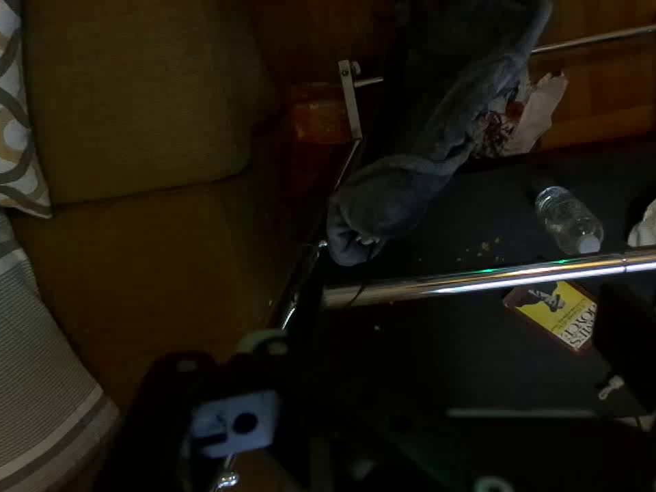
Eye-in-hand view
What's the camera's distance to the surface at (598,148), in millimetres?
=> 795 mm.
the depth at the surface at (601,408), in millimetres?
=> 1013 mm.
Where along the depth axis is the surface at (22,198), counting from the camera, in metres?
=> 0.811 m.
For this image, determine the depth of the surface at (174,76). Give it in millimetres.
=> 799 mm.
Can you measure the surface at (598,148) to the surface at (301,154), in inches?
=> 28.0 in.
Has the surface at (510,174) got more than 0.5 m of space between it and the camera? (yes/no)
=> Yes.
